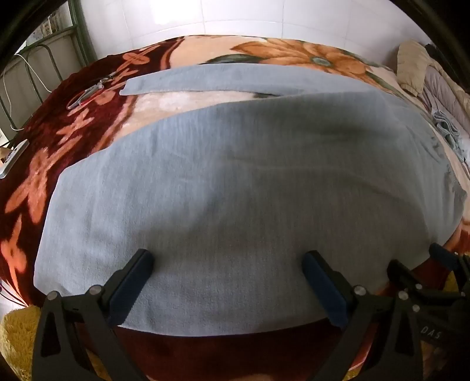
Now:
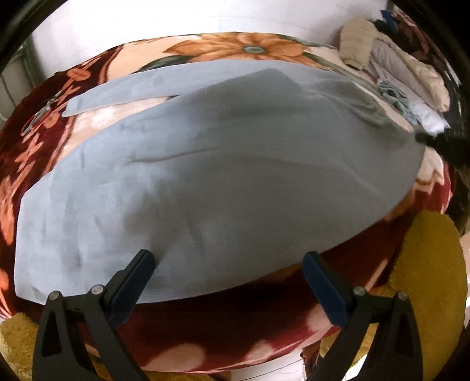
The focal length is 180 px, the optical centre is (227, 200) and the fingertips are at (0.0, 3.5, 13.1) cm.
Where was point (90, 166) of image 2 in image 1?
[164, 151]
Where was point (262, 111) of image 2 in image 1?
[350, 131]
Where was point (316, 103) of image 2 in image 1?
[400, 132]
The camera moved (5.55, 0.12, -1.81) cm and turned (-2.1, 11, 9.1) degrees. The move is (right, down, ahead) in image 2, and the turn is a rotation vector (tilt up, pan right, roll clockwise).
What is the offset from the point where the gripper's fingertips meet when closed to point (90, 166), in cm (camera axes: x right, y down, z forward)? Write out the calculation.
Same point in image 1: (164, 151)
Lens distortion: too large to triangulate
Estimated depth ≈ 14.3 cm
Right of the camera ≈ -14.1 cm
Down from the camera ≈ -3.5 cm
From the fingertips = (right, down, depth) - fingertips = (-14.1, -3.5, 14.3) - (0.0, 3.5, 13.1) = (-14.1, -7.0, 1.2) cm
If I closed now, would that point be between the fingertips? no
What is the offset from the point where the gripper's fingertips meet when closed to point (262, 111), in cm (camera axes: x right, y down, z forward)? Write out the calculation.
Same point in image 1: (350, 131)
Lens distortion: too large to triangulate
Estimated depth ≈ 17.0 cm
Right of the camera ≈ 3.7 cm
Down from the camera ≈ -9.3 cm
From the fingertips = (right, down, depth) - fingertips = (3.7, -9.3, 17.0) - (0.0, 3.5, 13.1) = (3.7, -12.8, 3.9) cm
If I closed now, would that point be between the fingertips? no
